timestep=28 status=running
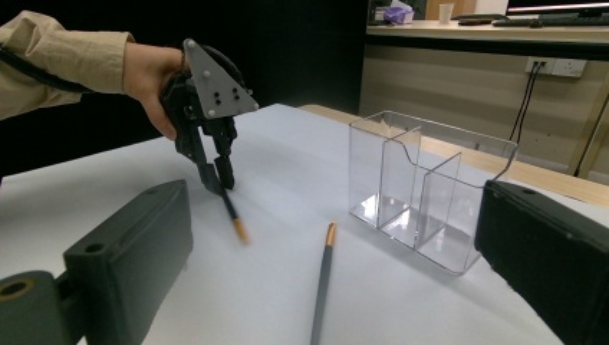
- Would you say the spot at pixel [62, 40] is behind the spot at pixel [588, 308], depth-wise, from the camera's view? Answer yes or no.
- Yes
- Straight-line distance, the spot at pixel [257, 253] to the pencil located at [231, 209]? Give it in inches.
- About 3.0 in
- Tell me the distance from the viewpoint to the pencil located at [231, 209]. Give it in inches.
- About 13.6 in
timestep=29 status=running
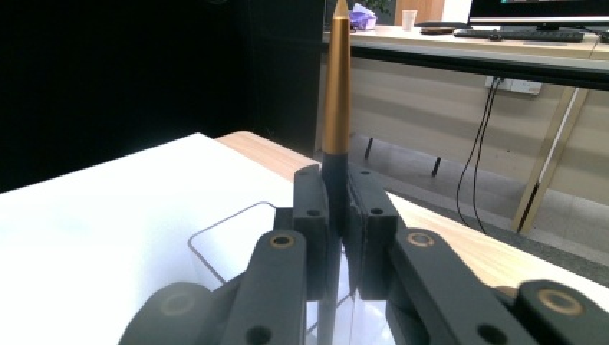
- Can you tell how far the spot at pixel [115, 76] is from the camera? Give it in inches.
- About 46.2 in
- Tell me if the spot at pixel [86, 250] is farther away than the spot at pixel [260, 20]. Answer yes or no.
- No
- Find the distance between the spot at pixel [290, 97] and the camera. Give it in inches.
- About 56.0 in
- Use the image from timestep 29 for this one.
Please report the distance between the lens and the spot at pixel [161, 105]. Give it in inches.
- About 52.7 in
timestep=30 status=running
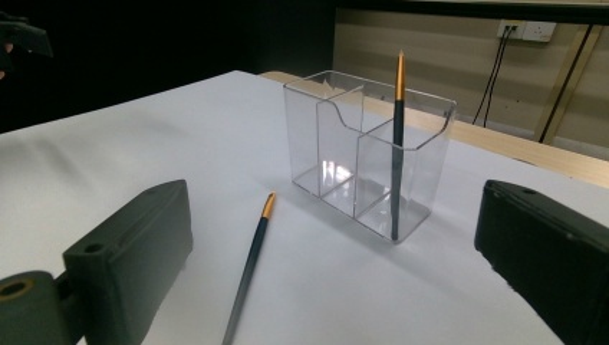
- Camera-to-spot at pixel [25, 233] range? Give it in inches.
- About 10.6 in
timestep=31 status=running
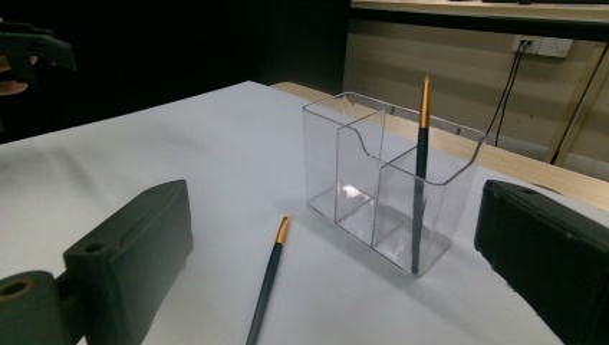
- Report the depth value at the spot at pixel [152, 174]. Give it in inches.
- About 14.2 in
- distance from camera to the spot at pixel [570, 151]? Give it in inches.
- About 47.6 in
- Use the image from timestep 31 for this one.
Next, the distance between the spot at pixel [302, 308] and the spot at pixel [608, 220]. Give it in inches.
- About 11.1 in
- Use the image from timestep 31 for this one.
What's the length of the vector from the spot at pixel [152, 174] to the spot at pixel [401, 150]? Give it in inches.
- About 10.9 in
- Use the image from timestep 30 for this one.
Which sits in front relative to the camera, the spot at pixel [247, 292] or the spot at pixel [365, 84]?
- The spot at pixel [247, 292]
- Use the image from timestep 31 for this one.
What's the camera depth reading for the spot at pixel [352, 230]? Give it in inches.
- About 10.5 in
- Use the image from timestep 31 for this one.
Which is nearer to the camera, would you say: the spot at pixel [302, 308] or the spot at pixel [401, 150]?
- The spot at pixel [302, 308]
